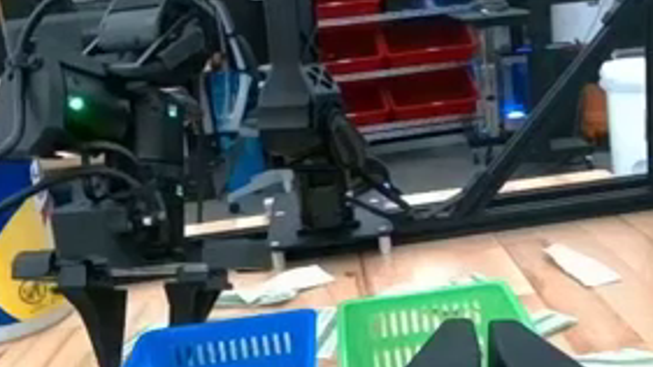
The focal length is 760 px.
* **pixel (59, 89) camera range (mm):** 486
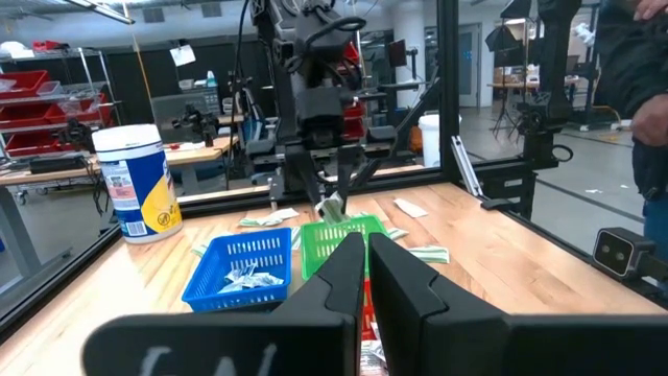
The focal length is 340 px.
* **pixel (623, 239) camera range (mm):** 372
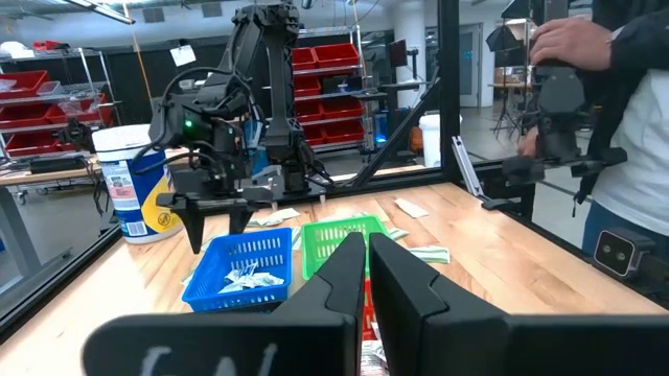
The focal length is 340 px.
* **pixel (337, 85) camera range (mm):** 3088
